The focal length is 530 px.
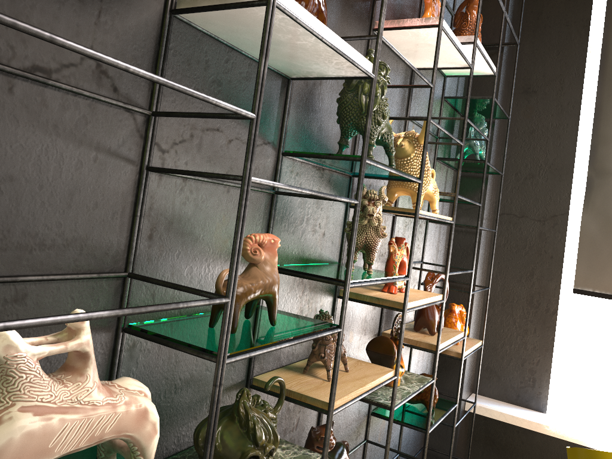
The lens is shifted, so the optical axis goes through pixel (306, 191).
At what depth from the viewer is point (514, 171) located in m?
3.41

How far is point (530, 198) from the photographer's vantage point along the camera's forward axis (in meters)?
3.35

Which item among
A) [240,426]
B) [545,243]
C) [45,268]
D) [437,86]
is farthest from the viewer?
[545,243]

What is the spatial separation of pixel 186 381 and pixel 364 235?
0.65 meters

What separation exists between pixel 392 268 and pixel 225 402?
0.86 metres

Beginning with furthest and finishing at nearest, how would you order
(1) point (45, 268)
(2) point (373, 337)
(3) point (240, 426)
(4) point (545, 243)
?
(4) point (545, 243) → (2) point (373, 337) → (3) point (240, 426) → (1) point (45, 268)

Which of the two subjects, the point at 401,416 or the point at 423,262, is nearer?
the point at 401,416

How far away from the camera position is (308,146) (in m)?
1.68

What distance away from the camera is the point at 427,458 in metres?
3.21

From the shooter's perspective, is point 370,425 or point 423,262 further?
point 423,262

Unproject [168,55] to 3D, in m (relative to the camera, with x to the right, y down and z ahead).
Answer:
(-0.29, -0.29, 1.13)

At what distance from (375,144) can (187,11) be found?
2.33 feet

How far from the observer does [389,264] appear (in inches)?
80.0

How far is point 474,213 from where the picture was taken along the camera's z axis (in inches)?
127

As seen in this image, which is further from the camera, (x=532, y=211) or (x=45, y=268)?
(x=532, y=211)

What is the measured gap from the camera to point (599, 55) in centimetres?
352

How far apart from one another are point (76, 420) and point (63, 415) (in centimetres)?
2

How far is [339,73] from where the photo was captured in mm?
1427

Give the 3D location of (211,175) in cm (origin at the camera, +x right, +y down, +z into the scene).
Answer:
(-18, -3, 101)

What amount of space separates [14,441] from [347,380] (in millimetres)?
1082

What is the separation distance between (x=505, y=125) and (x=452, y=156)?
1.97 ft

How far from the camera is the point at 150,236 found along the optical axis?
3.74ft

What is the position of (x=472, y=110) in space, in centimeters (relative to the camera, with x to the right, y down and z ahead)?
(97, -47, 307)
